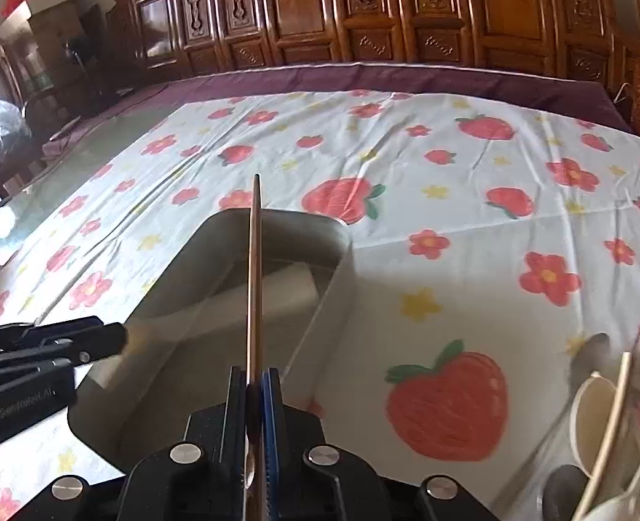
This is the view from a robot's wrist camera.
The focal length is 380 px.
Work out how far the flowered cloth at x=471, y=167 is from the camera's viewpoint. 15.1 inches
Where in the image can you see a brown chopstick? x=254, y=272
